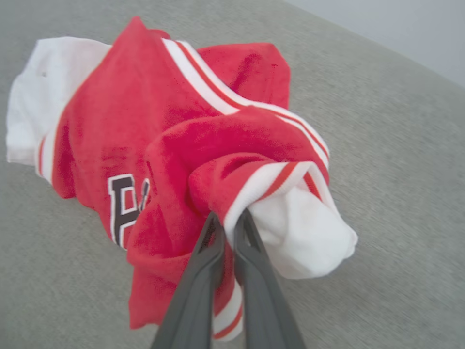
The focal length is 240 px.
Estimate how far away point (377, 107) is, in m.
0.226
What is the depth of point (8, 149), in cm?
18.7
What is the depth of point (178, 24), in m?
0.276
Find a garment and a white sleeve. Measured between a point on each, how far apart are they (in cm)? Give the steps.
Garment: at (100, 101), depth ≈ 15.8 cm
White sleeve: at (65, 57), depth ≈ 18.6 cm
Offset across the image ≈ 6.1 cm
Depth offset = 18.6 - 15.8 = 2.8 cm
Distance = √(offset across the image² + depth offset²) = √(6.1² + 2.8²) = 6.7 cm
